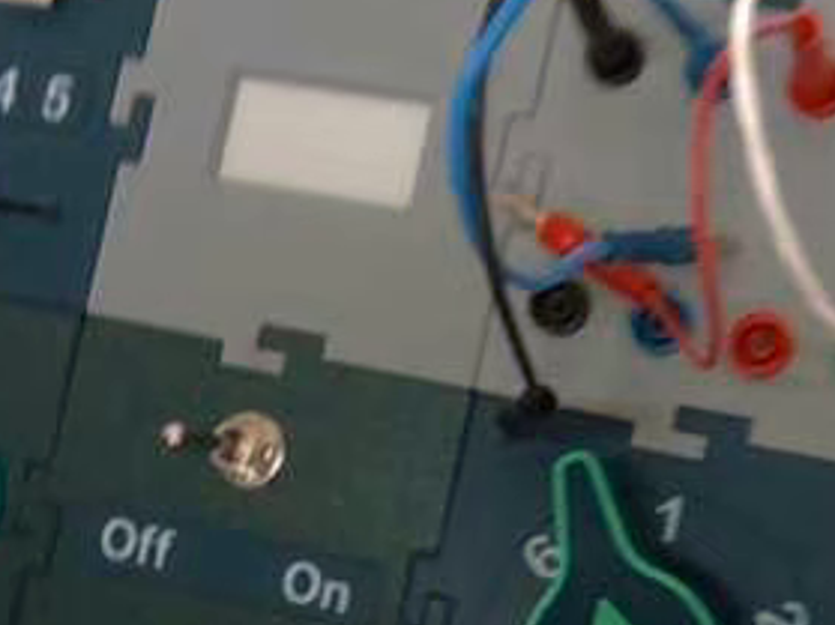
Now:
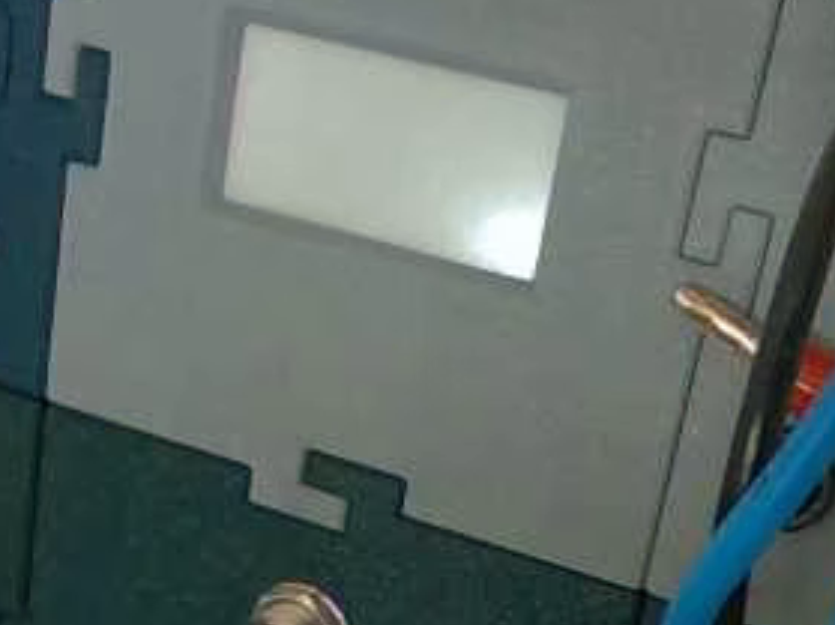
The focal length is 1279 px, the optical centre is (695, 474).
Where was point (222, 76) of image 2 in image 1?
[224, 106]
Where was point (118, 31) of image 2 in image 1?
[160, 85]
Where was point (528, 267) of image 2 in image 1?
[406, 200]
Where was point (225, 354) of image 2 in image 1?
[212, 270]
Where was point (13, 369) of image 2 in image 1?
[65, 294]
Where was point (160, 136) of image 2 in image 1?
[181, 142]
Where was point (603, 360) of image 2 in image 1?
[450, 249]
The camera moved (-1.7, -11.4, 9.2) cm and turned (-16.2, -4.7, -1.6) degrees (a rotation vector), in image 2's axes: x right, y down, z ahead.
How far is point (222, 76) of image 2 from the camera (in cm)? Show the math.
Match in image 1: (224, 106)
Lens distortion: small
Corrected for the turn = (224, 106) rotated by (16.2, 4.7, 1.6) degrees = (303, -329)
Disparity in y = -329 − 76 = -405 px
Pixels from centre = -329 − 474 = -803 px
Depth = (focal length × move down − pixels from centre × move ahead) / disparity = (1279 × (-11.4) − (-803) × 9.2) / (-405) = (-14580.6 − (-7387.6)) / (-405) = -7193 / (-405) = 17.8 cm
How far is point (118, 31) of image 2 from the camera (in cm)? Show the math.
Match in image 1: (160, 85)
Lens distortion: small
Corrected for the turn = (160, 85) rotated by (16.2, 4.7, 1.6) degrees = (232, -355)
Disparity in y = -355 − 31 = -386 px
Pixels from centre = -355 − 474 = -829 px
Depth = (focal length × move down − pixels from centre × move ahead) / disparity = (1279 × (-11.4) − (-829) × 9.2) / (-386) = (-14580.6 − (-7626.8)) / (-386) = -6953.8 / (-386) = 18.0 cm
